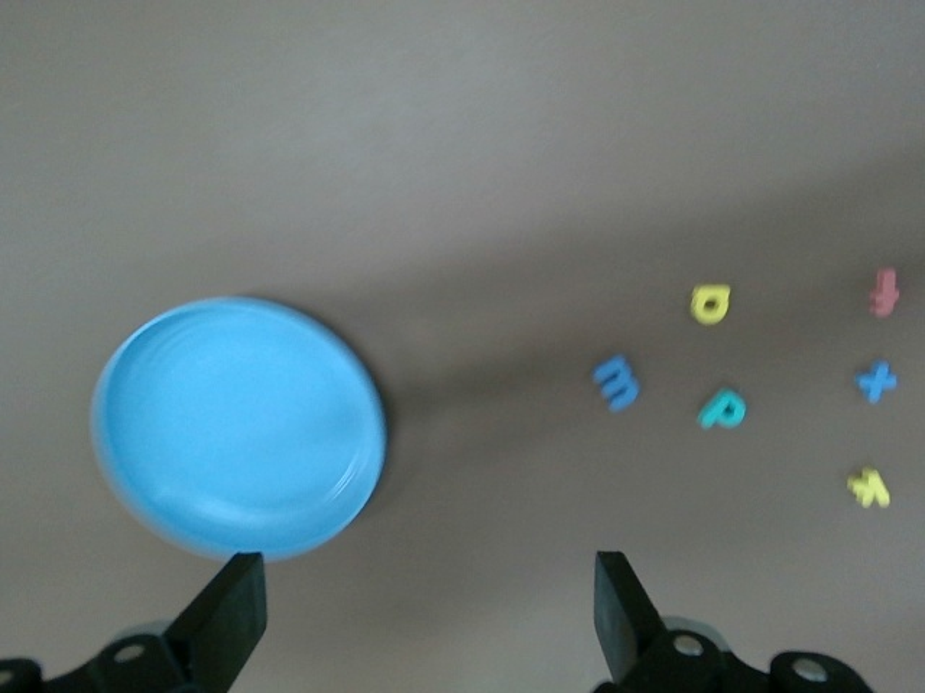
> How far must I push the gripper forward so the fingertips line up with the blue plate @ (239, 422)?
Estimated 24.1 cm.
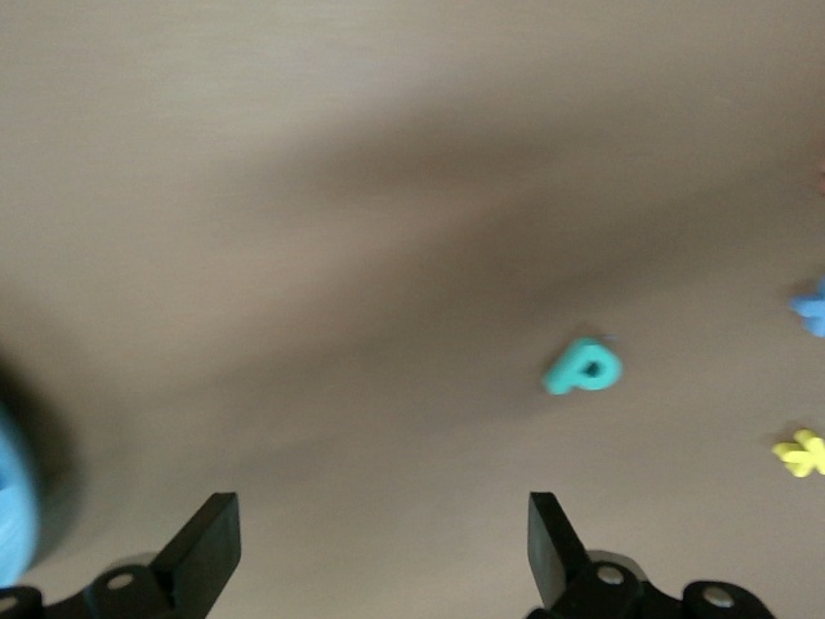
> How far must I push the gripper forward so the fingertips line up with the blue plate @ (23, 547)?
Estimated 6.0 cm.
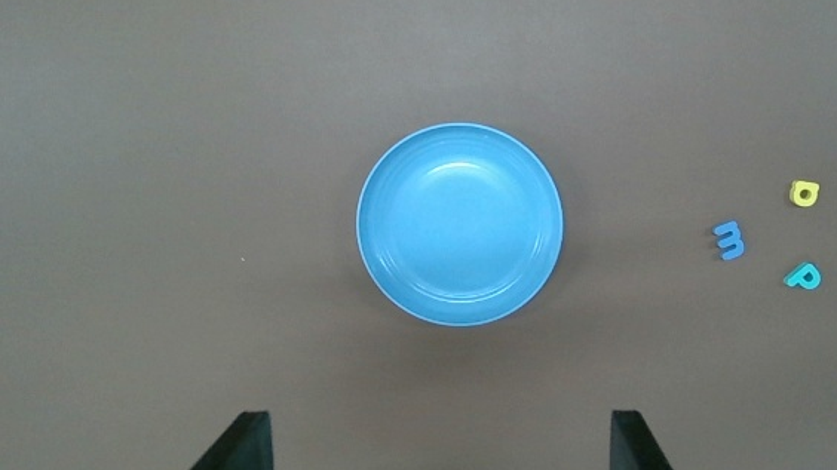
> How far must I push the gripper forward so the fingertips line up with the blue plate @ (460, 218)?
Estimated 40.6 cm.
